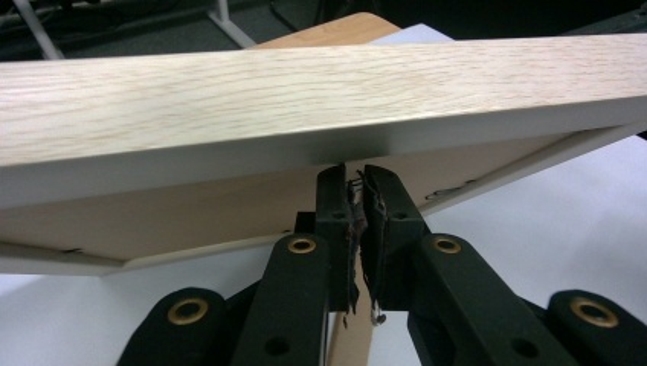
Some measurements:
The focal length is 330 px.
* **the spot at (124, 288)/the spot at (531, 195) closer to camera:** the spot at (124, 288)
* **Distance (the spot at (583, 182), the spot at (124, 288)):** 40.7 cm
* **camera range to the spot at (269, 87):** 7.5 cm
